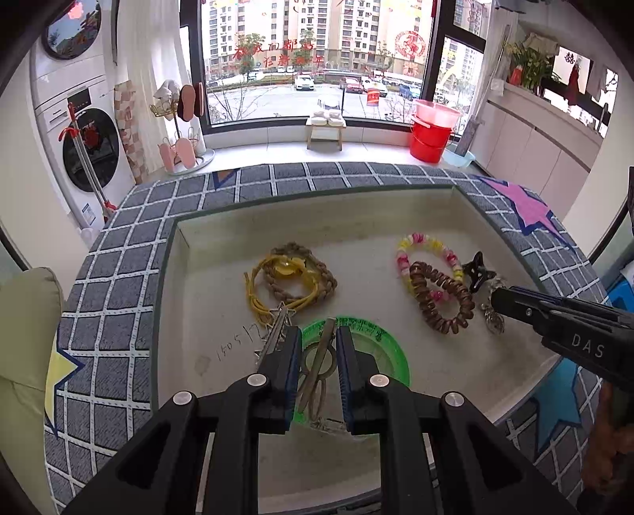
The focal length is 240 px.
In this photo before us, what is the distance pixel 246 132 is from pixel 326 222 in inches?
69.92

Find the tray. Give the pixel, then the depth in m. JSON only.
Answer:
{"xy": [178, 254], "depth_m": 0.173}

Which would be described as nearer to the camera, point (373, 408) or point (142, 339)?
point (373, 408)

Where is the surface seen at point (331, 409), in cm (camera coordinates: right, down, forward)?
(0.7, 8.0, 12.4)

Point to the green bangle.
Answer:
[390, 349]

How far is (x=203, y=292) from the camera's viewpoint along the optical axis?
0.170 m

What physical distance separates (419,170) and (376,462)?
0.349m

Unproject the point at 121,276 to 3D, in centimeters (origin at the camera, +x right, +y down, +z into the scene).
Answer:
(-18.7, 0.5, 17.6)

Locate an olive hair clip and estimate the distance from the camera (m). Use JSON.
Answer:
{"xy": [322, 357], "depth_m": 0.120}

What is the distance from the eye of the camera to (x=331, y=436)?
113 millimetres

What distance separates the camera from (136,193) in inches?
10.26

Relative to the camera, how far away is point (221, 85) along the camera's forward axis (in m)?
1.305

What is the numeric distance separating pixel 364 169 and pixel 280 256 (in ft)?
0.628

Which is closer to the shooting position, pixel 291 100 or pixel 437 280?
pixel 437 280

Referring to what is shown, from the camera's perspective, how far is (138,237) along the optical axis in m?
0.208

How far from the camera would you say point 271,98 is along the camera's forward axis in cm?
146.7

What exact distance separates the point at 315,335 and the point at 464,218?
208 mm

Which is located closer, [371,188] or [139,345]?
[139,345]

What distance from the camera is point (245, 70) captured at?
1.257 meters
